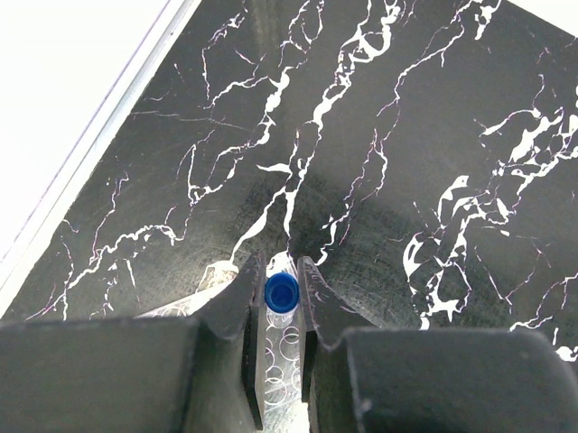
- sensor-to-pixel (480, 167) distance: 24 cm
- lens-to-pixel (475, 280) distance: 23 cm
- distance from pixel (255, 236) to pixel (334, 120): 10 cm
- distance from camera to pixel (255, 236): 23 cm
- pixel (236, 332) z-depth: 7 cm
